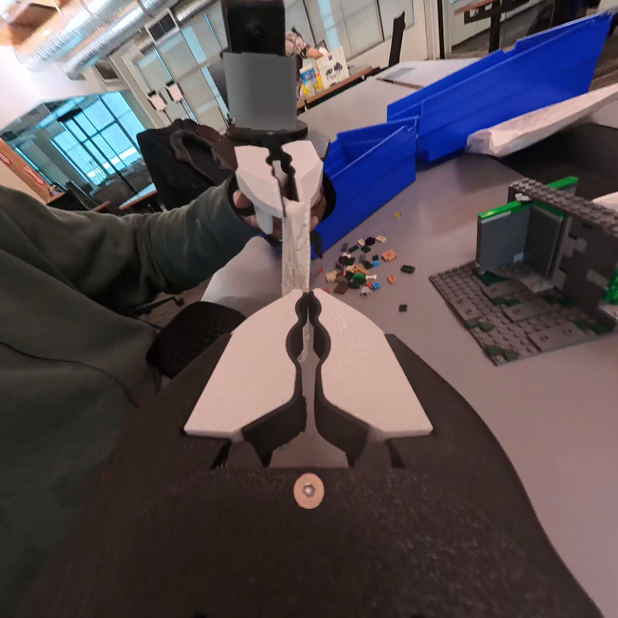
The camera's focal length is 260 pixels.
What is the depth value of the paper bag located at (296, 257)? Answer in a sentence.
The camera is separated from the paper bag located at (296, 257) by 14.9cm.

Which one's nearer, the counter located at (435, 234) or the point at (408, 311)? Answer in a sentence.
Comparing the counter located at (435, 234) and the point at (408, 311), the smaller distance from the camera belongs to the point at (408, 311).

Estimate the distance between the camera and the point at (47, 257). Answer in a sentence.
The distance between the camera and the point at (47, 257) comes out to 32.9cm.

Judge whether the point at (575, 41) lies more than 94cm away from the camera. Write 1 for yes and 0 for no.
0

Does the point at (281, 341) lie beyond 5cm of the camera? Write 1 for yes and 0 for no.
1

